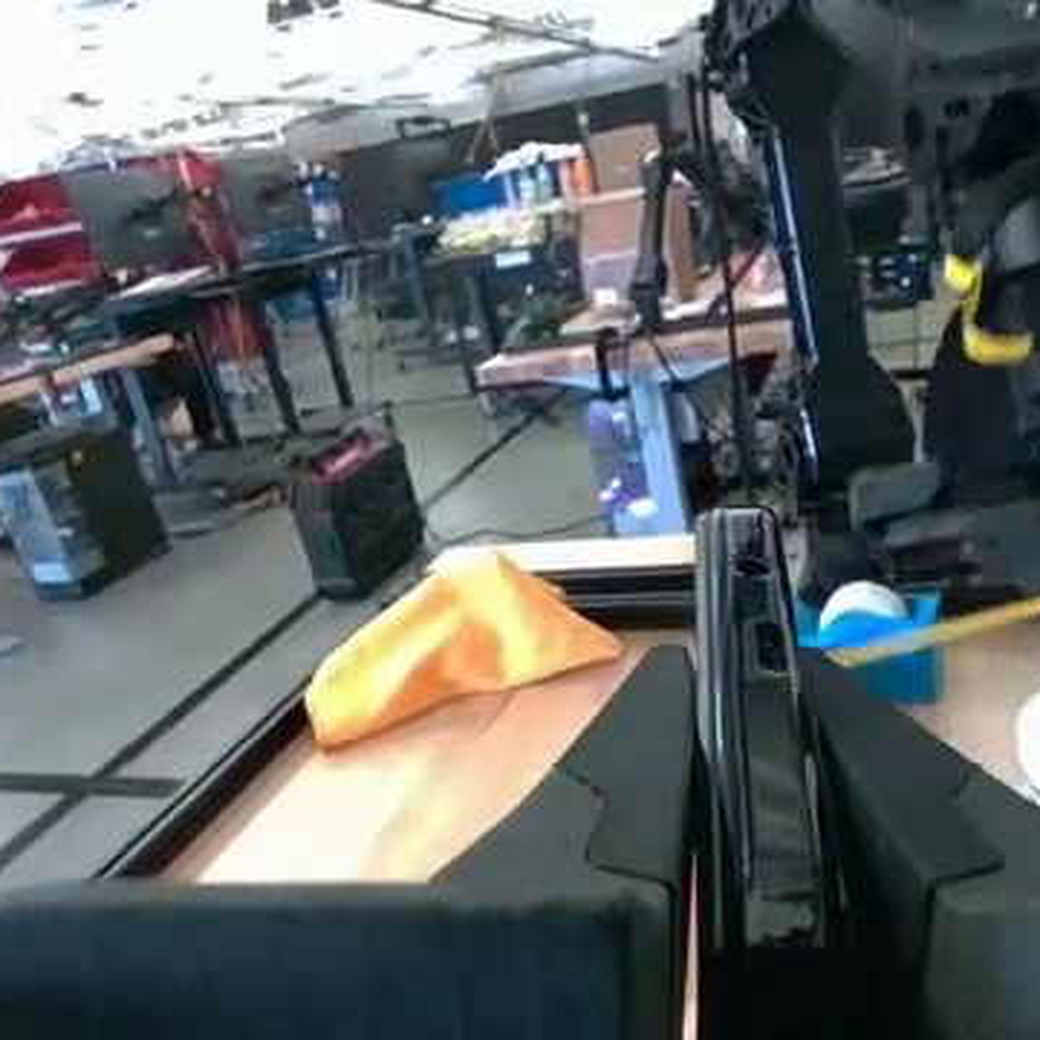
[request] Range to the orange-yellow microfiber cloth at <483, 634> (cm)? Digits only.
[reply] 66.5
[request] Is the orange-yellow microfiber cloth at <483, 634> small enough across to fit a 3.8 cm opening? (yes/no)
[reply] No.
[request] The orange-yellow microfiber cloth at <483, 634> length (cm)? Digits only.
[reply] 18.2
